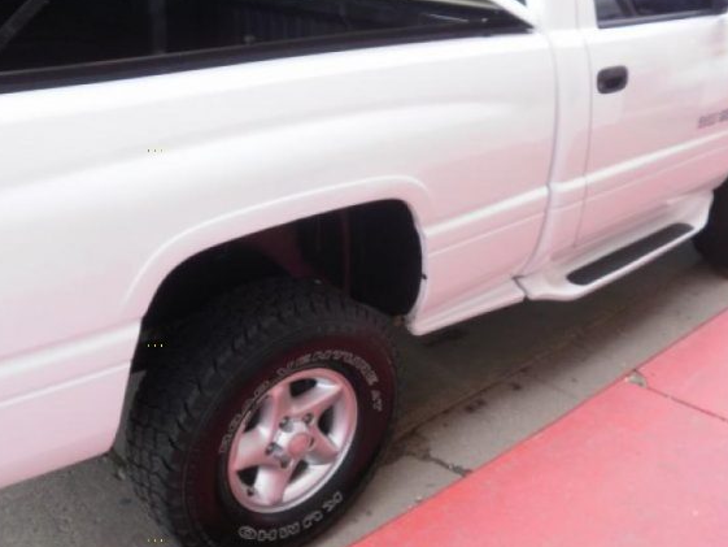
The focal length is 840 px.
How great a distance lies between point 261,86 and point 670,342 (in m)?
2.37

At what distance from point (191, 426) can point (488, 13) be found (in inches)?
56.8

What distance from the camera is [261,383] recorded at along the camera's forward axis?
81.5 inches

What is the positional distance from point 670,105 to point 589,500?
1.39 metres

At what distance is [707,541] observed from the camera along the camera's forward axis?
7.87ft

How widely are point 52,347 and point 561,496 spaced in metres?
1.60

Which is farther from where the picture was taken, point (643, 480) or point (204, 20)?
point (204, 20)

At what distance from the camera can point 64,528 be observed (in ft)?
8.24

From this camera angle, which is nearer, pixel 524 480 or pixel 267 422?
pixel 267 422

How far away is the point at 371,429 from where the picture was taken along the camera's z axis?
7.99 feet

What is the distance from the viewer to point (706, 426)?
2924mm

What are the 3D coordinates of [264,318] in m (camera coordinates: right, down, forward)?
(-0.24, 0.11, 2.06)

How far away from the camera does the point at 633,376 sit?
326 cm

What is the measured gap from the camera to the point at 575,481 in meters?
2.64

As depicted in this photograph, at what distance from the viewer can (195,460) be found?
2.01 metres

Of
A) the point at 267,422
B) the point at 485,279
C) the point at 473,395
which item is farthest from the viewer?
the point at 473,395

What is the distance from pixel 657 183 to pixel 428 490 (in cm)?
143

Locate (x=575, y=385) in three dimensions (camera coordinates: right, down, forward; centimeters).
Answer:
(81, 43, 321)

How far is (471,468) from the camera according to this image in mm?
2739

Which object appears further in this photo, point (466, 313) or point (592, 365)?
point (592, 365)

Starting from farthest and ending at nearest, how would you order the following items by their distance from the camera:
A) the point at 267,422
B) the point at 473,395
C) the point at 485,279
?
the point at 473,395 → the point at 485,279 → the point at 267,422

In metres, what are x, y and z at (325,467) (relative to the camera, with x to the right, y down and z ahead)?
(-0.11, 0.54, 2.37)

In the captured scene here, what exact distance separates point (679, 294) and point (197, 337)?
2715mm
